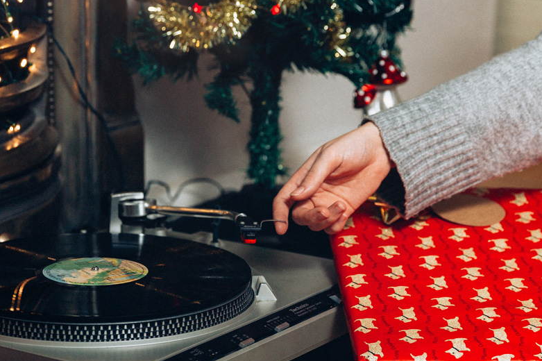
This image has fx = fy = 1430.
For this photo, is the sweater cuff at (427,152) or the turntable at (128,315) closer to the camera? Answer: turntable
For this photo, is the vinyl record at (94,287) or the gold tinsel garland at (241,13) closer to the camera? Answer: vinyl record
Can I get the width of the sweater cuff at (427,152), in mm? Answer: 78
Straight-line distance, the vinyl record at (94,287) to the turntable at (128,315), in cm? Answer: 8.1
